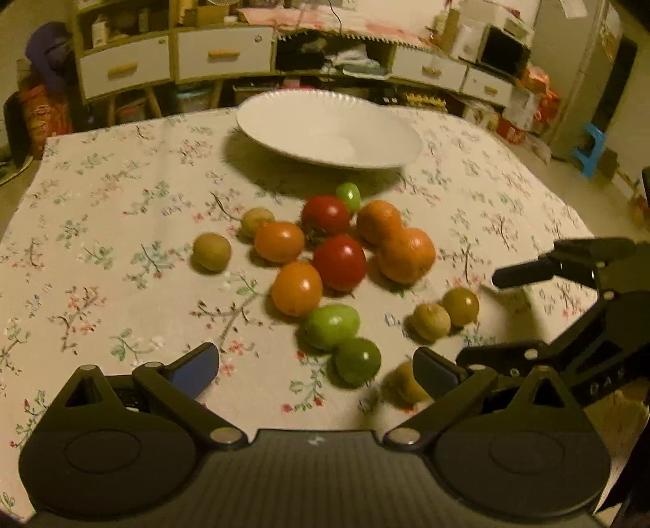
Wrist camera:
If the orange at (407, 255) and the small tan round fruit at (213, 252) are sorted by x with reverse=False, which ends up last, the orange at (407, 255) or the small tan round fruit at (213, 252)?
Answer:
the orange
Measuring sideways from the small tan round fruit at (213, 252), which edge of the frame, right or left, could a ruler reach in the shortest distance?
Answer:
left
